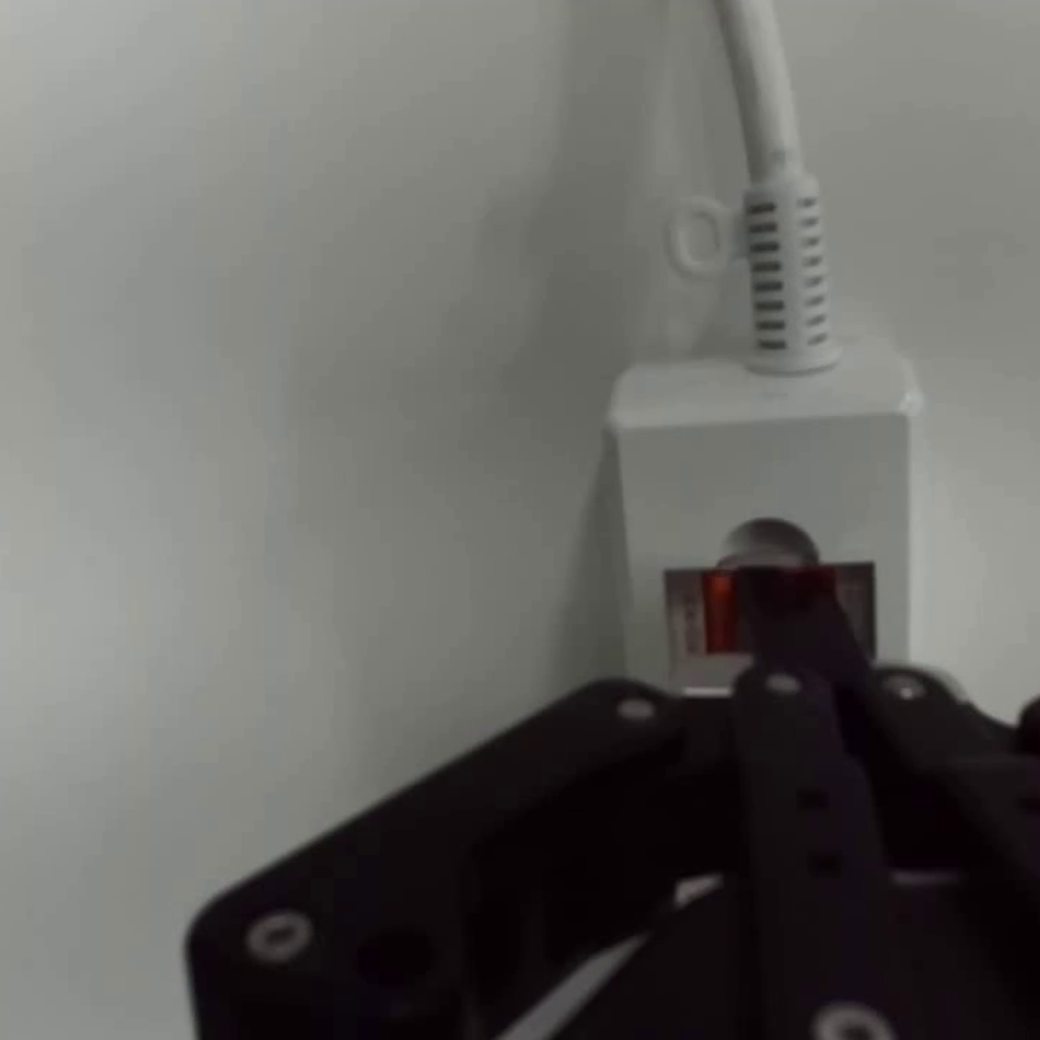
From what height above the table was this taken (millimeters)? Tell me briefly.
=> It's 194 millimeters up.
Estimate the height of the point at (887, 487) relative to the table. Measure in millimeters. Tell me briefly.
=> Its height is 37 millimeters.
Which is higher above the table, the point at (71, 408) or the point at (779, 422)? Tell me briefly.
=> The point at (779, 422) is higher.
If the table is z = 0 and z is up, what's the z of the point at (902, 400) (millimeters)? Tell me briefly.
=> It's 35 millimeters up.
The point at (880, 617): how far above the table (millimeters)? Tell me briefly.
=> Its height is 38 millimeters.
